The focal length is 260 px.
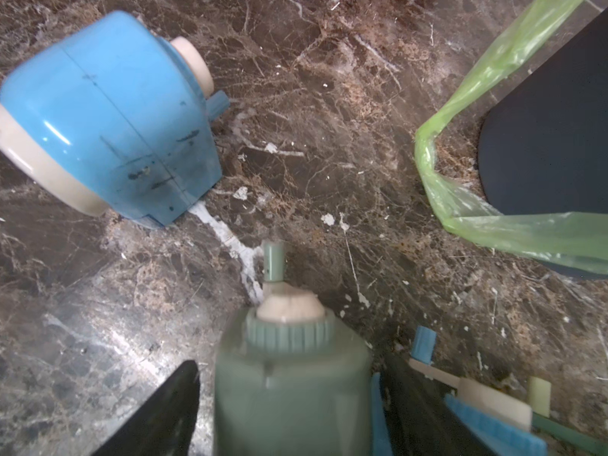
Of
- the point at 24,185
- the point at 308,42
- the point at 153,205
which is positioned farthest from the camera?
the point at 308,42

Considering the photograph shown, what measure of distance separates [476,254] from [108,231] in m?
0.257

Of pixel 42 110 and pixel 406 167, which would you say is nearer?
pixel 42 110

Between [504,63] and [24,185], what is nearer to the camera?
[504,63]

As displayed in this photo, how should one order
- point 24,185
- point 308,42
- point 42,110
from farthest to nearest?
1. point 308,42
2. point 24,185
3. point 42,110

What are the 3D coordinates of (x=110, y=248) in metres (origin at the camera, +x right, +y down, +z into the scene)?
(-0.119, 0.012, 0.151)

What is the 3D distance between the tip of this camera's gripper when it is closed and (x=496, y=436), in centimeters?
7.8

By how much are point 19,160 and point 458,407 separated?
7.34 inches

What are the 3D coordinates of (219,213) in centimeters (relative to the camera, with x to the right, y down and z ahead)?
(-5.7, -0.9, 16.9)

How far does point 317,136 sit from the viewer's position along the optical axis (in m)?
0.196

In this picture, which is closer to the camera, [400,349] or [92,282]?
[92,282]

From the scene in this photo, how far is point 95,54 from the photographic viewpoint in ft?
0.286

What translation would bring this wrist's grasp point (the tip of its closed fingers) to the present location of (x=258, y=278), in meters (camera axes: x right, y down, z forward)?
(-0.026, -0.020, 0.069)

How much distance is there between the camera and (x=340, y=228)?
18.3 centimetres

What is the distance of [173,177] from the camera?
122 mm

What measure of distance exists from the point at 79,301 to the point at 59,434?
0.063m

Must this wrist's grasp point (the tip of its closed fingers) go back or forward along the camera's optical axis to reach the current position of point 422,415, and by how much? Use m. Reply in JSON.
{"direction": "back", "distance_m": 0.025}

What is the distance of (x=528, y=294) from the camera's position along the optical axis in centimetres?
20.0

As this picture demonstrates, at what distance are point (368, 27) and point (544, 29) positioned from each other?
5.97 inches

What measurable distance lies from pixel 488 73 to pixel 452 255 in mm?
112

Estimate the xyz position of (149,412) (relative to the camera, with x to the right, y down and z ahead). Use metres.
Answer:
(-0.041, 0.046, 0.067)

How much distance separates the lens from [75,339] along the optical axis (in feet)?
0.453

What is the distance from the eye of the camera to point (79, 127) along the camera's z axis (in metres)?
0.084

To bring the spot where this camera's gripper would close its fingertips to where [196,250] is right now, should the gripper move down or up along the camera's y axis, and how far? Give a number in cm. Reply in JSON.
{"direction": "up", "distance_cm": 3.7}

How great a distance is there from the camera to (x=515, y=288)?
199mm

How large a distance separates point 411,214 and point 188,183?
156 mm

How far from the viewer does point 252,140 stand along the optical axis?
18.4cm
